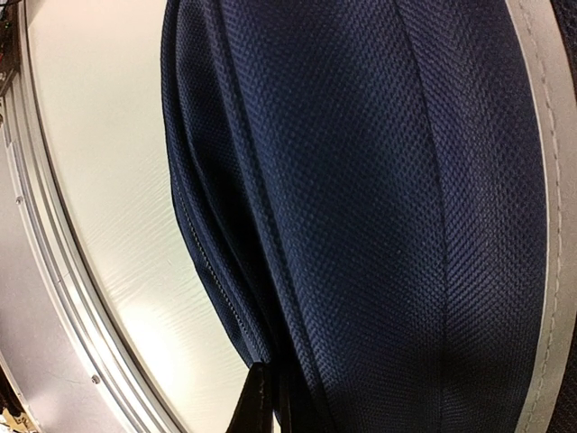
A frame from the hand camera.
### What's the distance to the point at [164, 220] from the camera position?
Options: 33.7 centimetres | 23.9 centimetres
23.9 centimetres

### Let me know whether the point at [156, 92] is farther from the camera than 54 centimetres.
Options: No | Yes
No

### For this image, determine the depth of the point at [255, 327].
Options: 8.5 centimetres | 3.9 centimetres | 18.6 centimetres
8.5 centimetres

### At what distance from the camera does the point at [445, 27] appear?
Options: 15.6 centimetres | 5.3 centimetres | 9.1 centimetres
5.3 centimetres

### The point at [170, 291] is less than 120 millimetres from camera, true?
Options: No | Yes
No

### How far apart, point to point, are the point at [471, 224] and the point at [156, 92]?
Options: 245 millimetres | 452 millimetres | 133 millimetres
245 millimetres

